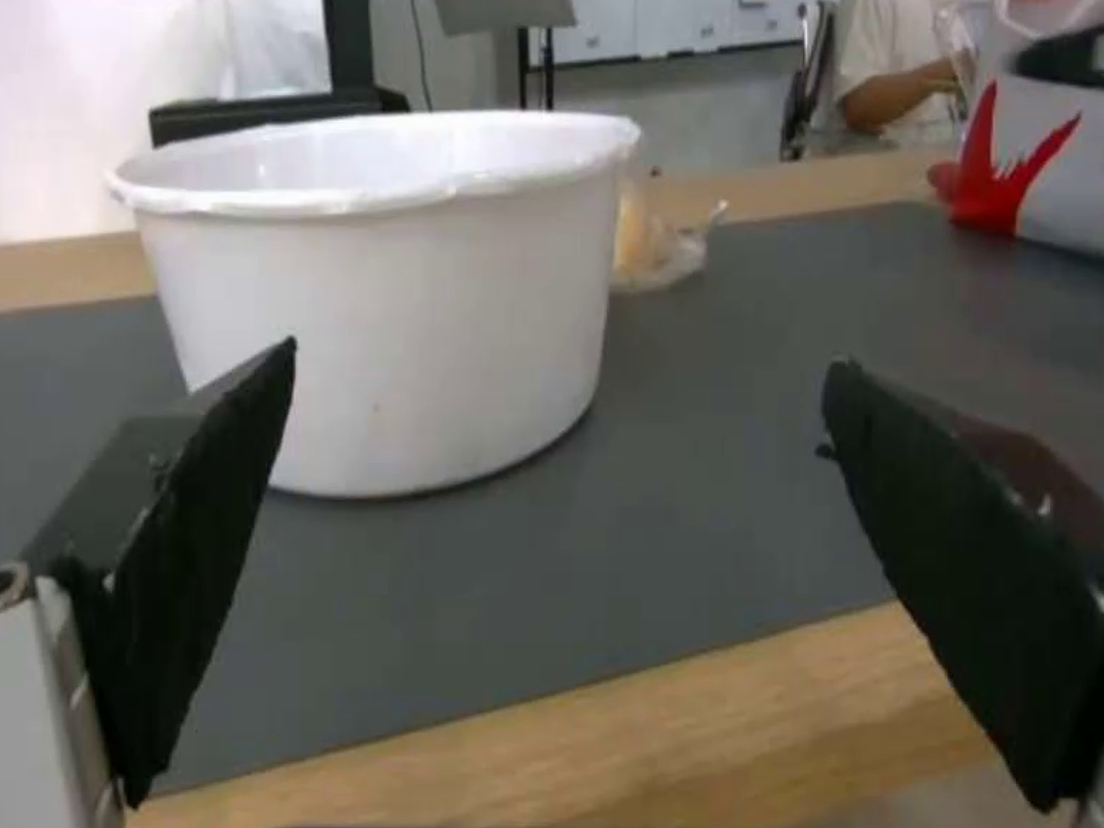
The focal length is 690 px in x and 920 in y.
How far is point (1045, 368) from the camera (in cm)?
33.8
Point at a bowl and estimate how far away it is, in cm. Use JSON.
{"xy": [392, 297], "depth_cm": 24.1}
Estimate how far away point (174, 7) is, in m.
0.691
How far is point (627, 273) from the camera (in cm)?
46.2
